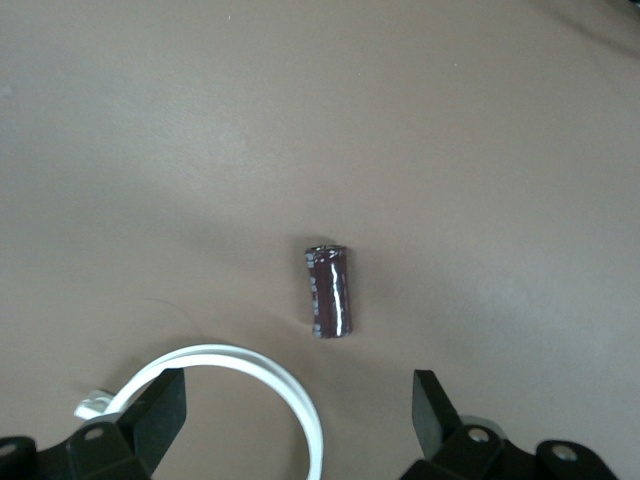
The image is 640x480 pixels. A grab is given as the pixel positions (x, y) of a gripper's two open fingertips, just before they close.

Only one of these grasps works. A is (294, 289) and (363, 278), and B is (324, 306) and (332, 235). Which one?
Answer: A

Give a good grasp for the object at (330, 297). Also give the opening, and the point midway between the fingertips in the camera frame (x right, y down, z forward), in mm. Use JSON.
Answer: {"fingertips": [[296, 290], [361, 285]], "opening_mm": 47, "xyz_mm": [5, 32, 283]}

